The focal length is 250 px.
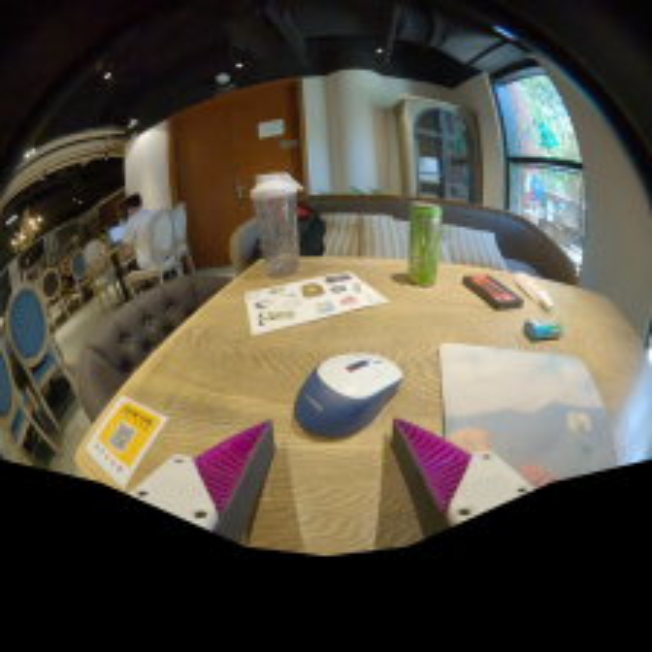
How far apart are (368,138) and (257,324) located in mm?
2822

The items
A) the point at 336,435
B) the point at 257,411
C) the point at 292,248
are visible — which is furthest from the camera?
the point at 292,248

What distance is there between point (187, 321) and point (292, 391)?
0.266m

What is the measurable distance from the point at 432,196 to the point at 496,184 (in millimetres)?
718

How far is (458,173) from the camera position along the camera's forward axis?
7.246ft

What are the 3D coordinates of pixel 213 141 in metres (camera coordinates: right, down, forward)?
(-1.451, -2.374, 2.370)

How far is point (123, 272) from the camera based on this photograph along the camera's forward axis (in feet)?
7.169

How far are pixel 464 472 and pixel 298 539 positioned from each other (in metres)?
0.123

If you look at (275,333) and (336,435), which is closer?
(336,435)

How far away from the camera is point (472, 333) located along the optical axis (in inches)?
12.36

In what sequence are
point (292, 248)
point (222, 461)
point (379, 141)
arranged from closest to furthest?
point (222, 461) → point (292, 248) → point (379, 141)

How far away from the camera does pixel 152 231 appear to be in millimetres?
1894

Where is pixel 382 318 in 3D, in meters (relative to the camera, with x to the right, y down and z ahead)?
(0.082, -0.010, 0.364)

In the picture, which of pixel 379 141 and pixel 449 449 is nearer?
pixel 449 449

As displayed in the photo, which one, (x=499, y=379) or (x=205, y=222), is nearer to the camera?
(x=499, y=379)

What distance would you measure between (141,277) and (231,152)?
6.128 ft

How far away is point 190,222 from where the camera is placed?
2.940 meters

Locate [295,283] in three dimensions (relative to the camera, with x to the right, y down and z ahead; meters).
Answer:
(-0.061, -0.082, 0.494)

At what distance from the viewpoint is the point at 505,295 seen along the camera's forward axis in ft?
1.237

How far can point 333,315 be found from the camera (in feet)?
1.243

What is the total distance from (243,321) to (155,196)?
3417mm

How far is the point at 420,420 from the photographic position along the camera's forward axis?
0.683ft

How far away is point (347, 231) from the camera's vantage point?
1345mm
